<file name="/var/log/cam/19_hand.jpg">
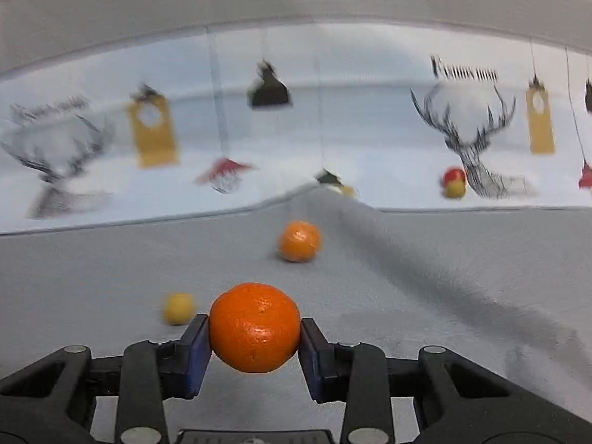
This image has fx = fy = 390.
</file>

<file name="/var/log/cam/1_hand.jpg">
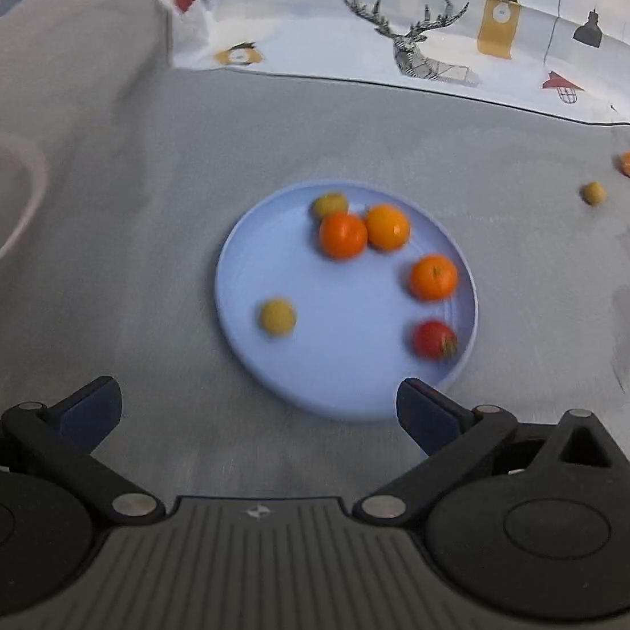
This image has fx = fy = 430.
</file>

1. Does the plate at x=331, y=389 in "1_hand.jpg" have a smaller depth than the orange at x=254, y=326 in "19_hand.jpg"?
no
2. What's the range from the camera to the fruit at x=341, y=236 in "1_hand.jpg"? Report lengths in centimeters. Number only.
31.7
